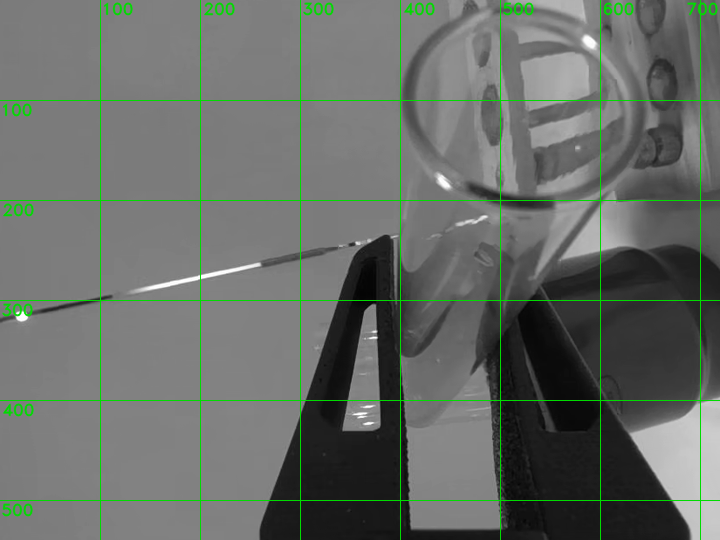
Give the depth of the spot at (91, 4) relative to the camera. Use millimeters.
~386 mm
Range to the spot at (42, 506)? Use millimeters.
~415 mm
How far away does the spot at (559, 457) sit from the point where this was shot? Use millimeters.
~75 mm
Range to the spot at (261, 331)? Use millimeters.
~416 mm
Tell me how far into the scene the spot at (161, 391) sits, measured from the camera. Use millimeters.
~414 mm
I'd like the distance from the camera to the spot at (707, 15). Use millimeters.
~199 mm
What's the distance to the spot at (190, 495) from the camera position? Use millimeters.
~423 mm
